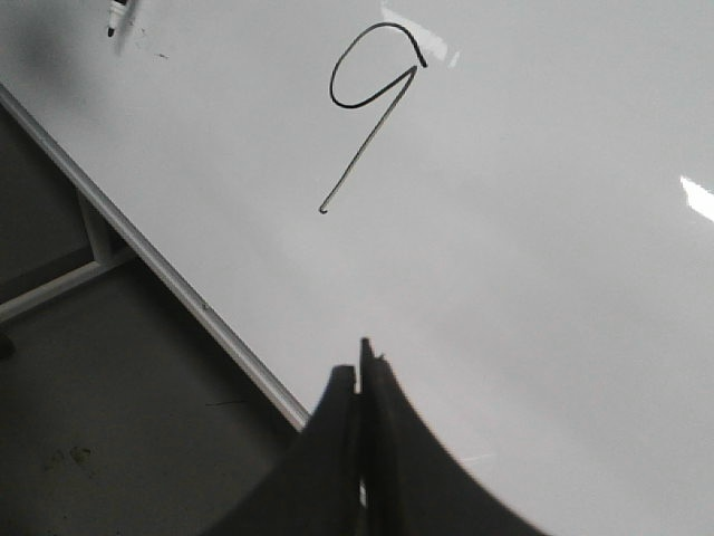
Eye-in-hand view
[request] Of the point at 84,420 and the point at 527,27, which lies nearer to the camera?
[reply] point at 527,27
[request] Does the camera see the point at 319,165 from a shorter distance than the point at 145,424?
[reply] Yes.
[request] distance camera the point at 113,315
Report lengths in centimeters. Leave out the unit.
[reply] 121.7
